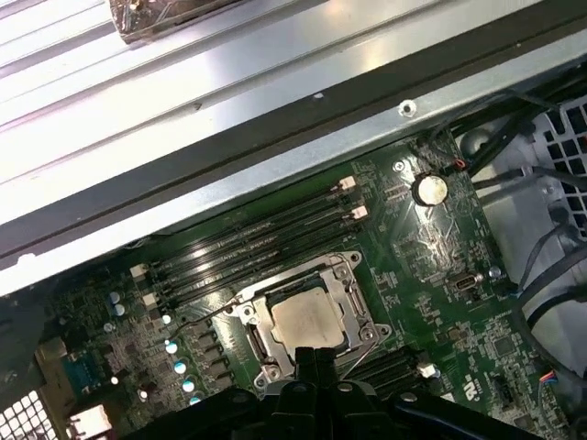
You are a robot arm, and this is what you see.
Depth ordering question: pixel (x=563, y=227) in front of pixel (x=24, y=246) relative to the camera? (yes/no)
no

How far into the scene is pixel (x=263, y=34), counting from the camera?
27.2 cm

What's the range from the camera to pixel (x=534, y=148)?
26.9 cm

Checking: how far is pixel (x=423, y=332) from my camera right now?
25.4 cm

What distance is pixel (x=331, y=23) from the camera at?
27.3 cm

What's the distance to pixel (x=20, y=146) from the camera position?
27.1 cm

